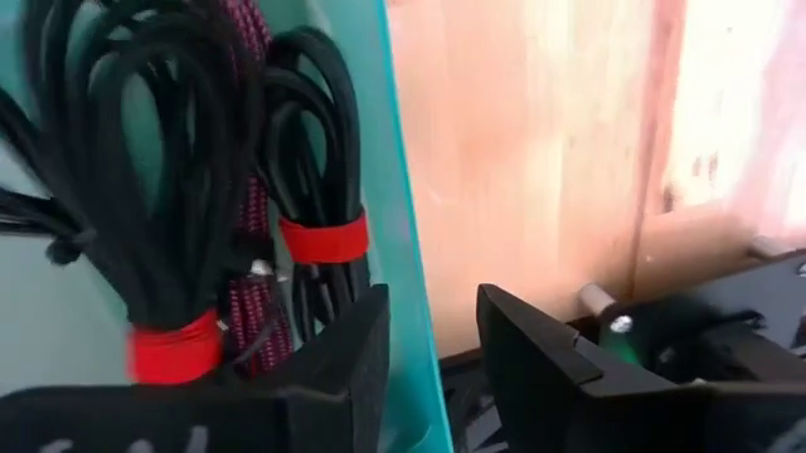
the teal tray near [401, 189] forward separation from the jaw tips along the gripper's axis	5 cm
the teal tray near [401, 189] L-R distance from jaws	left 1 cm
